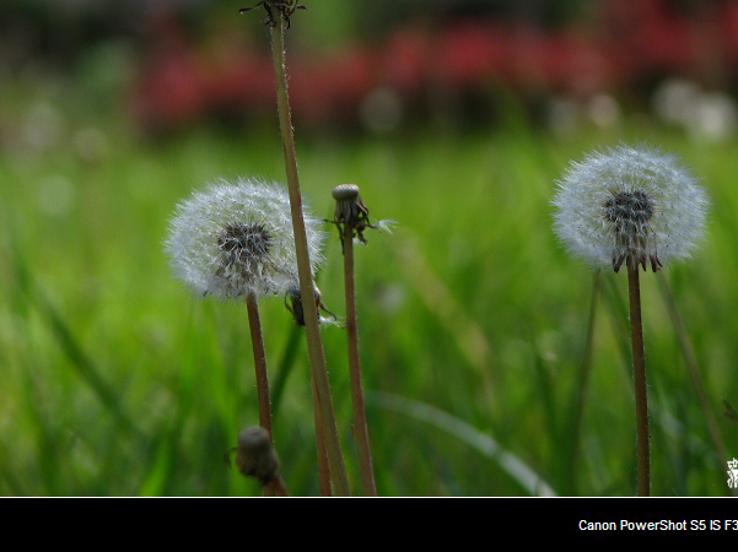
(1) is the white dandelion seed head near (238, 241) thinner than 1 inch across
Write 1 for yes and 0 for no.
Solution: 0
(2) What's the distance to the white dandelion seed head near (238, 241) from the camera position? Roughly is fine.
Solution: 15 inches
